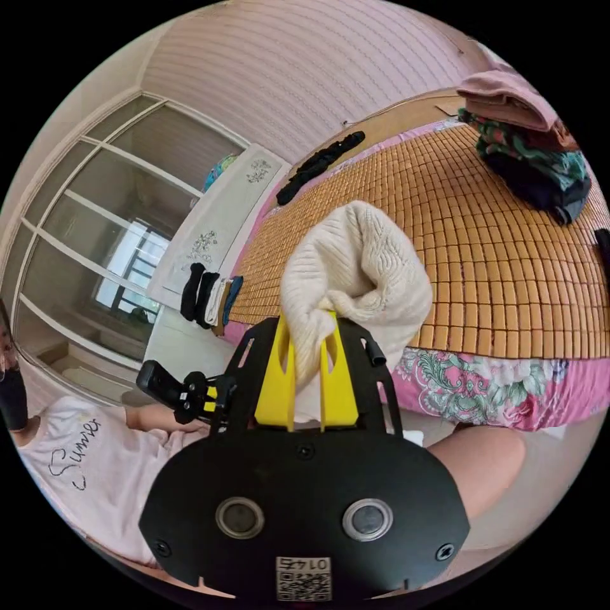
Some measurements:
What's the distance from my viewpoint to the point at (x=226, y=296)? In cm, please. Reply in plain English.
That's 90 cm.

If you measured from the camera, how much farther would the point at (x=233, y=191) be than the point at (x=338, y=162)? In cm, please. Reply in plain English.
Estimated 41 cm.

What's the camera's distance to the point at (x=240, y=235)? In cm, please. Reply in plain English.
Maybe 123 cm.

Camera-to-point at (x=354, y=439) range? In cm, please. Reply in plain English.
5 cm, roughly.

